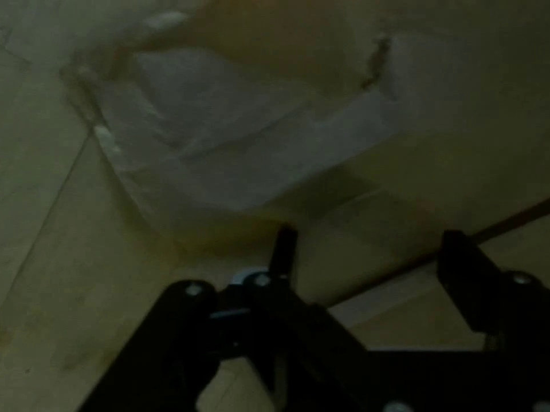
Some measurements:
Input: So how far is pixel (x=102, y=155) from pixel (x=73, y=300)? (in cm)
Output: 5.8
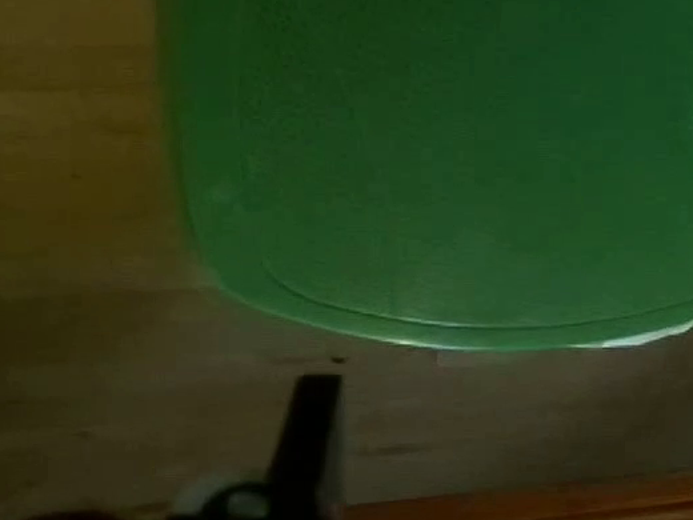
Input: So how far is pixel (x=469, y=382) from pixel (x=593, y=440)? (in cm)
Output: 11.8
